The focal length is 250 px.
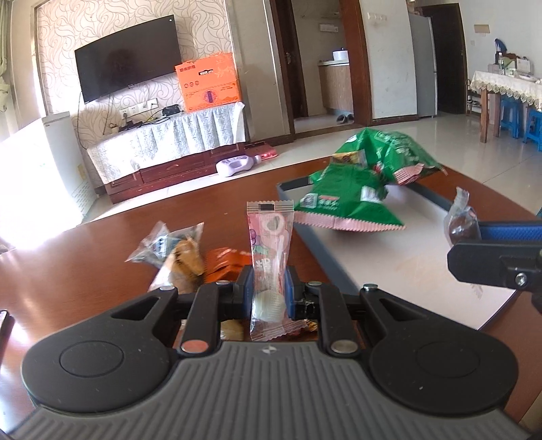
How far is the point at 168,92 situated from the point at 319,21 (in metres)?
2.592

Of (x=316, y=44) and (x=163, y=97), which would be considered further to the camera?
(x=316, y=44)

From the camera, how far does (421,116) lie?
2741mm

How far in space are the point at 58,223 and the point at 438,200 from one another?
2201mm

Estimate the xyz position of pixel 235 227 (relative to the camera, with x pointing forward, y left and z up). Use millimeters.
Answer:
(354, 47, -21)

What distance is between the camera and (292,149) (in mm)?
2149

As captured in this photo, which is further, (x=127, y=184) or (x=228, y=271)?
(x=127, y=184)

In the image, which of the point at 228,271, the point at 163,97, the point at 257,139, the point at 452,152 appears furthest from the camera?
the point at 257,139

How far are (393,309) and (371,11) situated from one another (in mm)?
3068

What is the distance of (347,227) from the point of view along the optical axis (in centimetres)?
24.0

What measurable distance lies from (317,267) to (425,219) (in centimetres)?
16.4

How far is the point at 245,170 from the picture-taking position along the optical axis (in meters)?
1.833

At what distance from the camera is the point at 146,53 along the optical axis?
5.180ft

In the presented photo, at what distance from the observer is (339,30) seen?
117.66 inches

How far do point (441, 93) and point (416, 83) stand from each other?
1269 millimetres

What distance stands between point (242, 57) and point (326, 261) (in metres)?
2.175

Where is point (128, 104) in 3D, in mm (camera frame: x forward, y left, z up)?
(1796, 1220, 936)

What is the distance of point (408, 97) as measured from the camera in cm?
255.0

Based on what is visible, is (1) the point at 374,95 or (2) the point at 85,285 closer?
(2) the point at 85,285

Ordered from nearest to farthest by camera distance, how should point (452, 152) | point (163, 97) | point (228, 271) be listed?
point (228, 271), point (452, 152), point (163, 97)

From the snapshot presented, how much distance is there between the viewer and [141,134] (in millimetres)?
1597

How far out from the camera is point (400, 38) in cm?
213.7

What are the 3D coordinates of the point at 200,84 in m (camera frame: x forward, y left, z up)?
(1.569, 0.485, 0.904)
